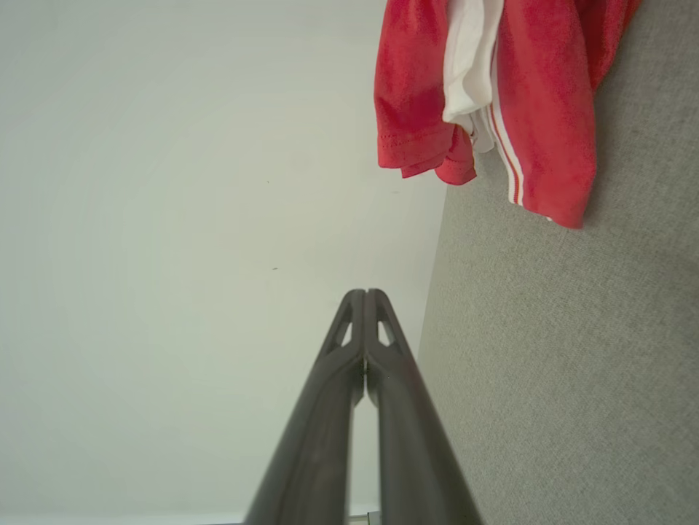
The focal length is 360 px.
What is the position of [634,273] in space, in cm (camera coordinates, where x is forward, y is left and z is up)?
(13.5, -11.5, -0.4)

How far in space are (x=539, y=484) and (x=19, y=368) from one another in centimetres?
89.6

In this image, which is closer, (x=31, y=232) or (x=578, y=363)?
(x=578, y=363)

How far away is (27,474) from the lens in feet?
2.716

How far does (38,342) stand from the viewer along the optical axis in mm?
674

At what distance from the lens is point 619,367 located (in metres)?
0.143

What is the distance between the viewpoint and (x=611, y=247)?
5.76 inches

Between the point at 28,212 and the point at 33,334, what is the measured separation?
244 mm

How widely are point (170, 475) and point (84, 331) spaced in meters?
0.430

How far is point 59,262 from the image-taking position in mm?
600

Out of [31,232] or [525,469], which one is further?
[31,232]

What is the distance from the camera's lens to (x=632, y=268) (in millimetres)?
136

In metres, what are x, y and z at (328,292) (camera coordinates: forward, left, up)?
(0.640, 0.036, -0.054)

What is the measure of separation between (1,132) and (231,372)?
515 mm

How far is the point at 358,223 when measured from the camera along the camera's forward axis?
1.910 feet

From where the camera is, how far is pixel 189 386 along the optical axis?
2.413ft

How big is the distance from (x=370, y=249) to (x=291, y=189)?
15.9cm

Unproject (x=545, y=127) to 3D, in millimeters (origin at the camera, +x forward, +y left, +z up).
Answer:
(144, -83, 57)

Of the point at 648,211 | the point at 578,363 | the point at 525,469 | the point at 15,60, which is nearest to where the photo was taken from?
the point at 648,211

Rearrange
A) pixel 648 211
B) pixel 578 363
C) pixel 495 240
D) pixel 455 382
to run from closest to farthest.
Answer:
pixel 648 211
pixel 578 363
pixel 495 240
pixel 455 382

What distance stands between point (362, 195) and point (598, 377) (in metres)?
0.445

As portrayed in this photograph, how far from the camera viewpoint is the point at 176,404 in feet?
2.489

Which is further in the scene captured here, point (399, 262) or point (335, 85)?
point (399, 262)
